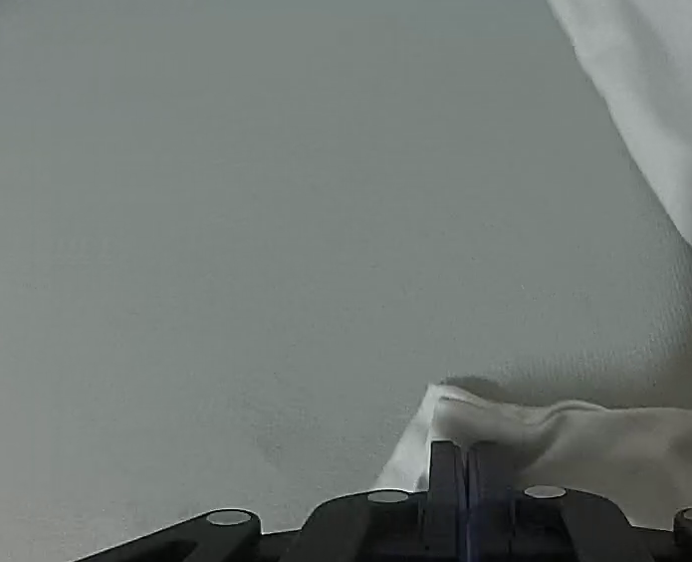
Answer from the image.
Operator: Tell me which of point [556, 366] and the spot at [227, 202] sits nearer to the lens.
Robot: point [556, 366]
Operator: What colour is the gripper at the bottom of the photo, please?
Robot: The gripper is black.
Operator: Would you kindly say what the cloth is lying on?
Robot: The cloth is lying on a plain grey surface.
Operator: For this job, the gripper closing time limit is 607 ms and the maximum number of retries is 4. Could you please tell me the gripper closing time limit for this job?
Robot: 607 ms
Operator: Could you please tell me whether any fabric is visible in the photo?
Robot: Yes, there is.
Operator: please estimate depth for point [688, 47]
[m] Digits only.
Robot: 0.202
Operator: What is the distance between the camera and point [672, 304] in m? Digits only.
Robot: 0.158
